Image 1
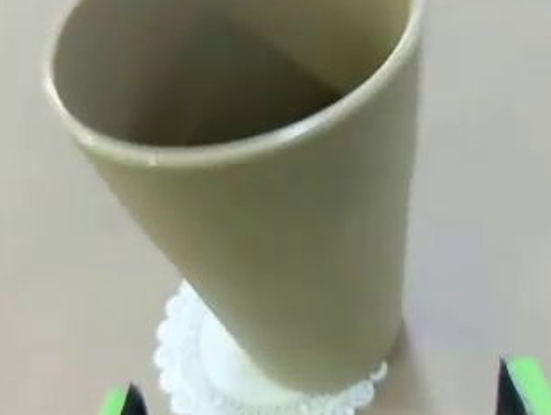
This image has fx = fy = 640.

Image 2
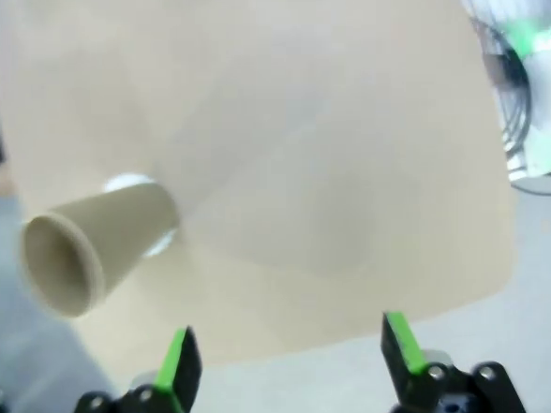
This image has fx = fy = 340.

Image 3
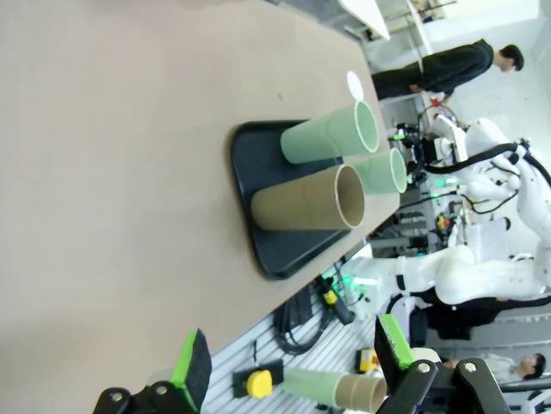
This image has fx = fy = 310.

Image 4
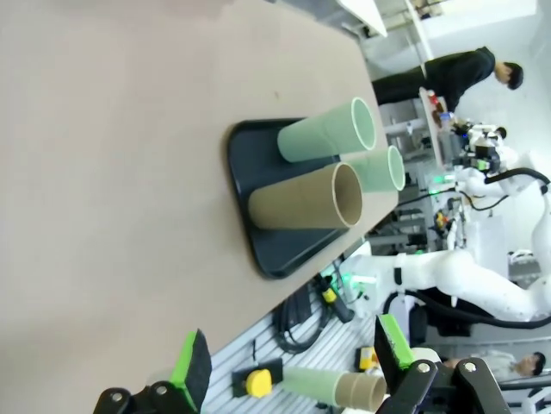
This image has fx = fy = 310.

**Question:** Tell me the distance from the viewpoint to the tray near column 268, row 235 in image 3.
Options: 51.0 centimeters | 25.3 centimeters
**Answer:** 51.0 centimeters

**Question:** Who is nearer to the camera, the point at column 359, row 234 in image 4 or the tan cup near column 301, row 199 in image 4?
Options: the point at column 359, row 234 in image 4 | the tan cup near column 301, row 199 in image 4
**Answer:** the tan cup near column 301, row 199 in image 4

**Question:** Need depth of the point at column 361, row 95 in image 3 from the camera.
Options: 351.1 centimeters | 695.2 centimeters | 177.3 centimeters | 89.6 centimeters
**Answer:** 89.6 centimeters

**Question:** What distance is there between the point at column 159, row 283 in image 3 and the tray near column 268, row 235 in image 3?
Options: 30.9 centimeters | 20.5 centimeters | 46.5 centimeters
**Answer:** 20.5 centimeters

